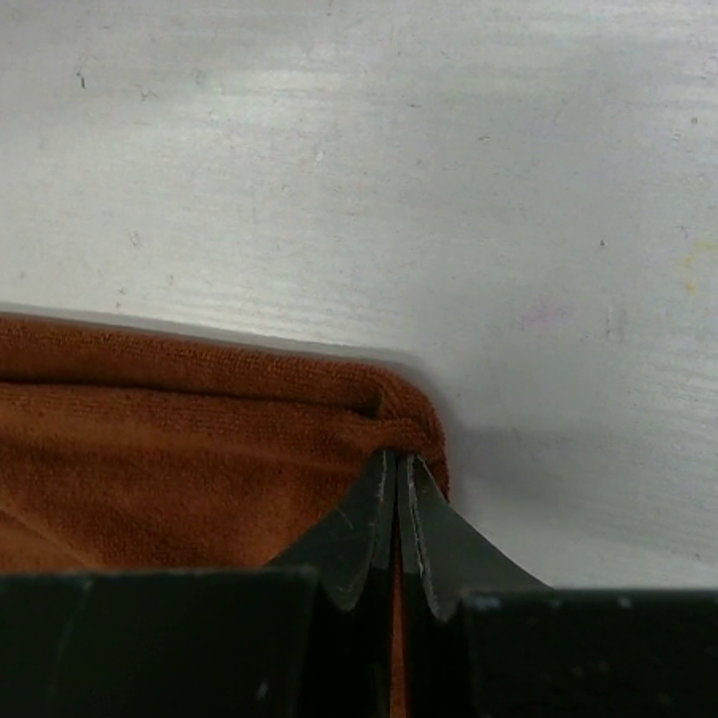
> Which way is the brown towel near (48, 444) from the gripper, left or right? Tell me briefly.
With respect to the fingers, the brown towel near (48, 444) is located on the left.
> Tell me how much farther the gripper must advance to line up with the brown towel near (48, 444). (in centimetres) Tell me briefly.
To be level with the brown towel near (48, 444), the gripper must still advance 2.2 cm.
